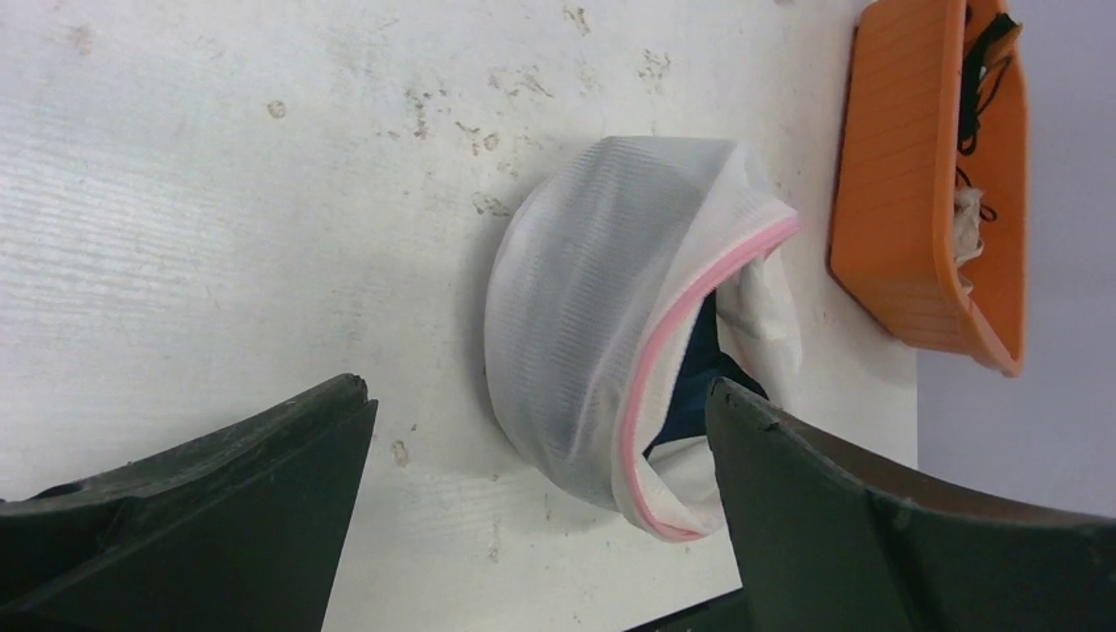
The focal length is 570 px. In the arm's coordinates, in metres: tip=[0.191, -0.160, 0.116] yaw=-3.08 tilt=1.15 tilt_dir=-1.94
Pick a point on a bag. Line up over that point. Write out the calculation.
Bag: pixel (653, 224)
Where the gripper would land: (358, 381)
Offset right in the picture: about 0.084 m
Offset up in the picture: about 0.064 m
Picture right, in the arm's axes = (cos(yaw), sin(yaw)) = (cos(-3.08), sin(-3.08)) = (-0.998, -0.062)
Picture up, in the arm's axes = (-sin(yaw), cos(yaw)) = (0.062, -0.998)
Move = offset right * picture right + offset up * picture up = 0.084 * (-0.998, -0.062) + 0.064 * (0.062, -0.998) = (-0.080, -0.069) m
New position = tip + move = (0.191, -0.160) + (-0.080, -0.069) = (0.111, -0.229) m
Distance to move = sqrt((-0.080)^2 + (-0.069)^2) = 0.106 m
Lined up before moving (within 0.02 m)? 0.106 >= 0.02, so no
